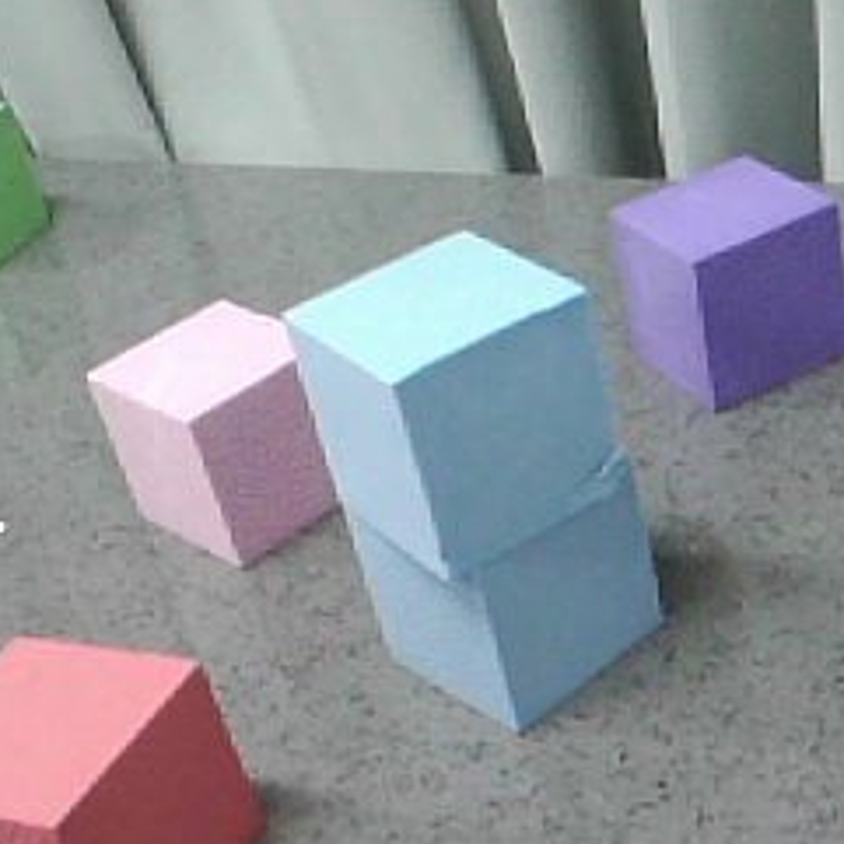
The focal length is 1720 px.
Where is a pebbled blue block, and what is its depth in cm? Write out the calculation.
Pixel: (520, 632)
Edges: (383, 632), (654, 575)
Apparent size = sqrt((654 - 383)^2 + (632 - 575)^2) = 277 px
True size ≈ 8.2 cm
Distance from the camera = focal length * true size / apparent size = 1720 * 8.2 / 277 = 50.9 cm
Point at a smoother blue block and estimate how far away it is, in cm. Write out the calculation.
Pixel: (457, 390)
Edges: (403, 261), (528, 535)
Apparent size = sqrt((528 - 403)^2 + (535 - 261)^2) = 301 px
True size ≈ 8.1 cm
Distance from the camera = focal length * true size / apparent size = 1720 * 8.1 / 301 = 46.3 cm
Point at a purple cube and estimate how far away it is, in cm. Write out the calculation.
Pixel: (730, 257)
Edges: (629, 324), (841, 239)
Apparent size = sqrt((841 - 629)^2 + (324 - 239)^2) = 228 px
True size ≈ 8.3 cm
Distance from the camera = focal length * true size / apparent size = 1720 * 8.3 / 228 = 62.6 cm
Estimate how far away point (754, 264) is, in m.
0.586
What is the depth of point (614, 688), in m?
0.499
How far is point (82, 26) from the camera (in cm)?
86.8
